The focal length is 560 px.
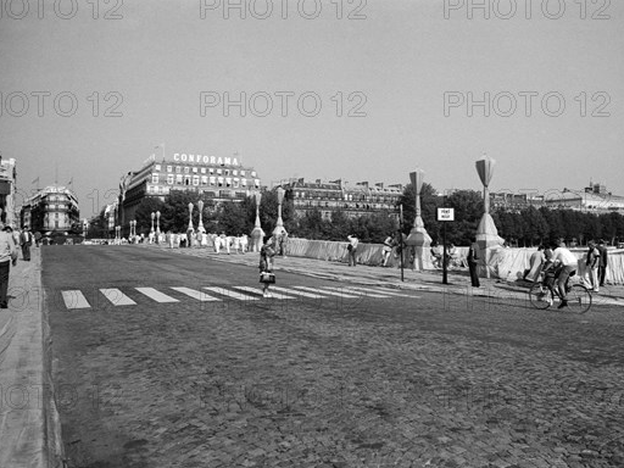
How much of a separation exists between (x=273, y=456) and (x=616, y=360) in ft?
18.7

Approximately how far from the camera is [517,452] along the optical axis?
425 cm

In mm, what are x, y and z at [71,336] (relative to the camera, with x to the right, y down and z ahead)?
(-3807, 1631, 8871)

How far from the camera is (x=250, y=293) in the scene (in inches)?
608

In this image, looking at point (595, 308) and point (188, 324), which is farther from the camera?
point (595, 308)

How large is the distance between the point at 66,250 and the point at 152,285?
1344 inches

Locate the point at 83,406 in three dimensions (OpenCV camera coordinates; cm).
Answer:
(-218, 165, 535)

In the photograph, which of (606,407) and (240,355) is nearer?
(606,407)

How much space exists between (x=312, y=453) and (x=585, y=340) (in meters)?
6.76

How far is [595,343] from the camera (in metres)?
8.97

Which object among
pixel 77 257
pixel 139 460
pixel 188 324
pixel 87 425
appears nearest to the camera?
pixel 139 460

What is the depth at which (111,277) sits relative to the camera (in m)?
20.2

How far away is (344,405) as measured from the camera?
5308 millimetres

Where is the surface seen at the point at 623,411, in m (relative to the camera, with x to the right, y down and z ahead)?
(2.98, 1.70, 5.30)

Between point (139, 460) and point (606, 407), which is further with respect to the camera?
point (606, 407)

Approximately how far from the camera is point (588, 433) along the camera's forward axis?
4.68 m

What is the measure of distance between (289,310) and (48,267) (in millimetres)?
17844

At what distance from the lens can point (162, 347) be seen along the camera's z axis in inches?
309

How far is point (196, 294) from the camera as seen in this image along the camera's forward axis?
14775 millimetres

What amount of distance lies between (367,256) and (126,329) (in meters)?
22.1

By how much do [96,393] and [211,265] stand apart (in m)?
23.3

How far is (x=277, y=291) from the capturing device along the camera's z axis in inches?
627

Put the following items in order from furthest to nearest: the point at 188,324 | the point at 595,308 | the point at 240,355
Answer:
the point at 595,308
the point at 188,324
the point at 240,355
